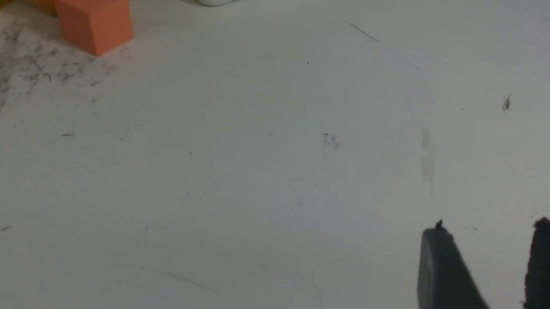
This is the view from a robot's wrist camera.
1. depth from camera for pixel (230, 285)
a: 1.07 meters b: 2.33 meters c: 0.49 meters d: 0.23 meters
d
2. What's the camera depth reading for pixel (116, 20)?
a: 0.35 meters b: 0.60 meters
a
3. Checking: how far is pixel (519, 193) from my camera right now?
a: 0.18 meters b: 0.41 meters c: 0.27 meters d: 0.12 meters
c
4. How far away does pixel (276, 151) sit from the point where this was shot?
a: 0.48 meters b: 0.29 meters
b
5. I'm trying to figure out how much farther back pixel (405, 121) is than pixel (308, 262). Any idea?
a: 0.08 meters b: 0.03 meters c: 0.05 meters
a
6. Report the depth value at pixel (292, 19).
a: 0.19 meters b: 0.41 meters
b
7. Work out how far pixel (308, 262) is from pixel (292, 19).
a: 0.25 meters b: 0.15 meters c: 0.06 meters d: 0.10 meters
a
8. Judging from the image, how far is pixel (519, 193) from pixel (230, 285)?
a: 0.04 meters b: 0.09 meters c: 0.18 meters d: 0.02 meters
c
